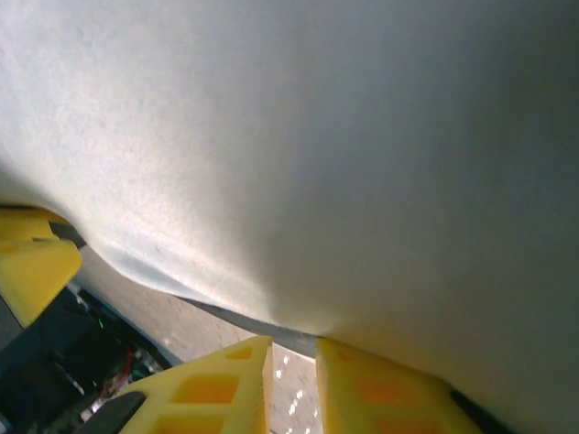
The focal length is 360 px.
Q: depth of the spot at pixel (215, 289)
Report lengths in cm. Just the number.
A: 12.0
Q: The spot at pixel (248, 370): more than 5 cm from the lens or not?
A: yep
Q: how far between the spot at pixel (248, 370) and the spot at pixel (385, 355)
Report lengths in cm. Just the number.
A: 3.0
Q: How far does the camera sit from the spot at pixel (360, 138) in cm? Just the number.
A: 5.0
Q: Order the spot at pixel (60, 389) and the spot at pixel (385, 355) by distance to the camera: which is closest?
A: spot at pixel (385, 355)
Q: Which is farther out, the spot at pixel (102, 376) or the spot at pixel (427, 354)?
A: spot at pixel (102, 376)
